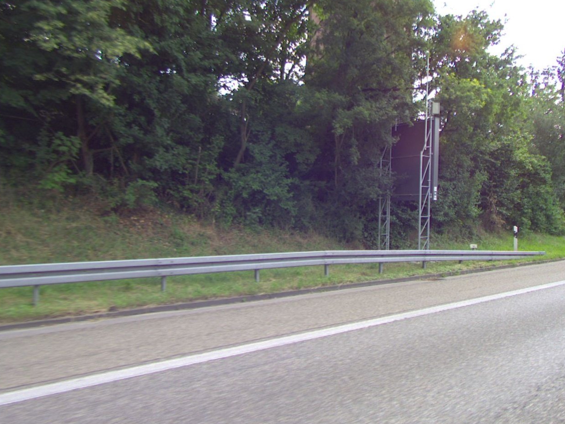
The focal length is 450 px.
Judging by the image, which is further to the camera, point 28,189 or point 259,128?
point 259,128

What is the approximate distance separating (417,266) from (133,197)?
26.7 ft

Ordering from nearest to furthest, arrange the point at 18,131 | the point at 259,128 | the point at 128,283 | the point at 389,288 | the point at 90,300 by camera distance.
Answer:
the point at 90,300 < the point at 128,283 < the point at 389,288 < the point at 18,131 < the point at 259,128

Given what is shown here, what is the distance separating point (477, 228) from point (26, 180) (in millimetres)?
17955

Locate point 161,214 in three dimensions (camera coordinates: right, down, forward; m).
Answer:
(-3.41, 0.08, 13.06)

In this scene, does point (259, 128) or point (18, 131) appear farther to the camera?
point (259, 128)

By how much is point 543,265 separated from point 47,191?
51.5 ft

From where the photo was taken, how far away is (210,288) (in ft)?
28.9

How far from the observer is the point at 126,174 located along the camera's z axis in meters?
13.4

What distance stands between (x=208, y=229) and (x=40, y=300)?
602cm

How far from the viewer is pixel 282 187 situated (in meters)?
14.2

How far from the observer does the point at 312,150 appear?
1599 centimetres

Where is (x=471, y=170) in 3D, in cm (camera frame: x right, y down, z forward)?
(950, -201, 2214)

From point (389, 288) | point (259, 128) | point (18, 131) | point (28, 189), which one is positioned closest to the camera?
point (389, 288)

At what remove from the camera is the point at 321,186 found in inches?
655

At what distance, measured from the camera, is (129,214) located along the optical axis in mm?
12480

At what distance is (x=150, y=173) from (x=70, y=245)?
5.64 m

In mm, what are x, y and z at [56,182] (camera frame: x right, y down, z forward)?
(-5325, -664, 11105)

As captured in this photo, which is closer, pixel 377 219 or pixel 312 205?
pixel 312 205

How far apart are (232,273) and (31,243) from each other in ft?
14.4

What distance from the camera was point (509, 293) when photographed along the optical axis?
30.3 feet

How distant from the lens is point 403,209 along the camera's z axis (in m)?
18.1

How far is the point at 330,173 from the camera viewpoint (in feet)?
64.7
